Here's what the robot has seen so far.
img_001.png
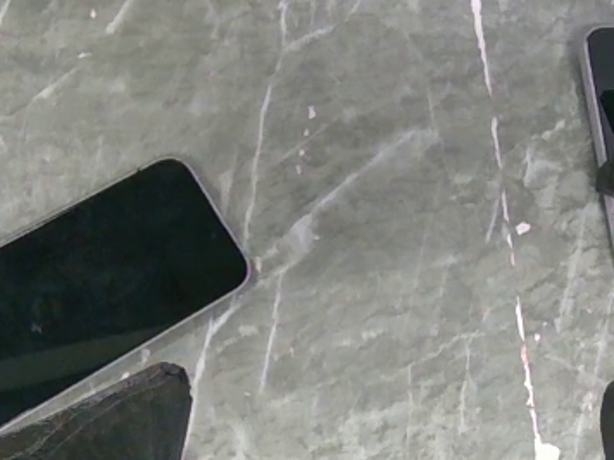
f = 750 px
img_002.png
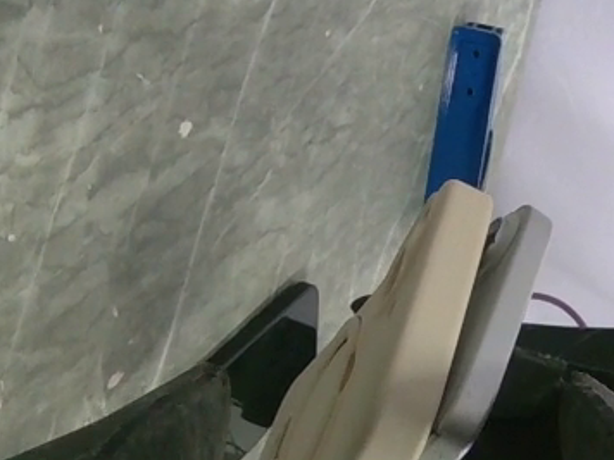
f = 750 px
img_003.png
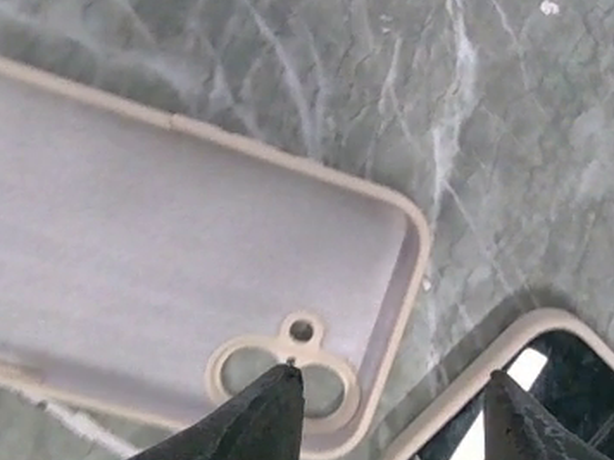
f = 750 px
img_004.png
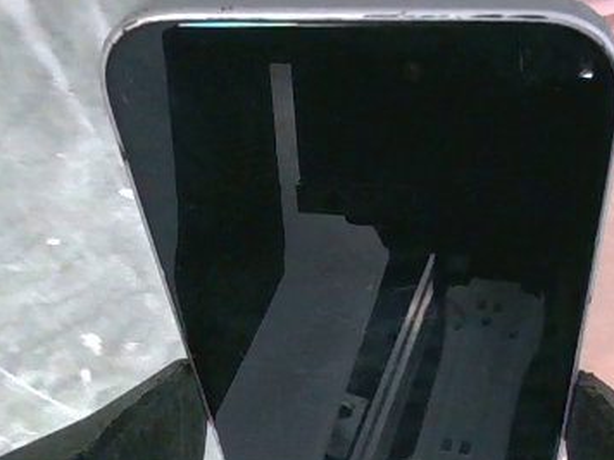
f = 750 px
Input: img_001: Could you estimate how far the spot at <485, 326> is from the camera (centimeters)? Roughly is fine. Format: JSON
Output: {"result_cm": 39}
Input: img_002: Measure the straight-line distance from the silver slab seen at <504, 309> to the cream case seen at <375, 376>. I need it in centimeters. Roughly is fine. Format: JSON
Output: {"result_cm": 3}
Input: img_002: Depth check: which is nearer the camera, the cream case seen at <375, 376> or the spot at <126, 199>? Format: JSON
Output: {"result": "cream case seen at <375, 376>"}
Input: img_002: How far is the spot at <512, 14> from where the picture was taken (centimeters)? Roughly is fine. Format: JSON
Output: {"result_cm": 59}
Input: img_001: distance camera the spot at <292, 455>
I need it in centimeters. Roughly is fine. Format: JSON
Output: {"result_cm": 36}
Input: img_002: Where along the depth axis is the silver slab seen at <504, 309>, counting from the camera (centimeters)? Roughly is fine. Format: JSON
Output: {"result_cm": 15}
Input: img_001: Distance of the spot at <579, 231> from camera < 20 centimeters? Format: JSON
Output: {"result": false}
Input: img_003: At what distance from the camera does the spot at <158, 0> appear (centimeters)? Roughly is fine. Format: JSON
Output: {"result_cm": 19}
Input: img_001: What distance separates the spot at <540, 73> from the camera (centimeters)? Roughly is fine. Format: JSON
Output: {"result_cm": 42}
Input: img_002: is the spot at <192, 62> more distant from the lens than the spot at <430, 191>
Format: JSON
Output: {"result": false}
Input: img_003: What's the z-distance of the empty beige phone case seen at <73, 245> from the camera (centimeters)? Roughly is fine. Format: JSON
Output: {"result_cm": 20}
